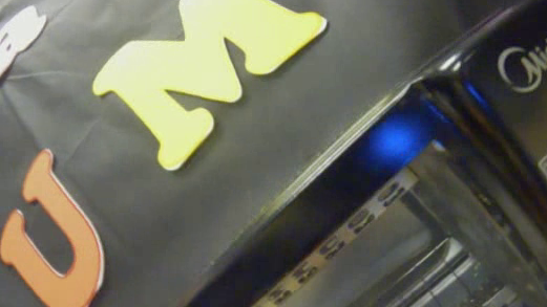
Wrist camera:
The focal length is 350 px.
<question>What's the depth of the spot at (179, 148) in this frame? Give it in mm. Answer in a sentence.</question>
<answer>I'd say 513 millimetres.</answer>
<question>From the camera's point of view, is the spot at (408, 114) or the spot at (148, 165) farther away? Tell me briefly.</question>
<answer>Looks like the spot at (148, 165).</answer>
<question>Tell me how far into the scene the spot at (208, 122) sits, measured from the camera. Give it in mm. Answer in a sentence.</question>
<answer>It's about 509 millimetres away.</answer>
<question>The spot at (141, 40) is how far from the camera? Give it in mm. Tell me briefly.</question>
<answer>Roughly 551 millimetres.</answer>
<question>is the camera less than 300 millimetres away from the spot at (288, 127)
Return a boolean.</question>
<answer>False</answer>
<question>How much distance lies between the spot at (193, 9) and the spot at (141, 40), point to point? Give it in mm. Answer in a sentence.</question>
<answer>It's about 107 millimetres.</answer>
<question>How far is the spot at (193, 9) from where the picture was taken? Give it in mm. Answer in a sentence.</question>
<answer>It's about 540 millimetres away.</answer>
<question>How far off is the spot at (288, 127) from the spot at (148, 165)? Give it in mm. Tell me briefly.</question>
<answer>~229 millimetres</answer>
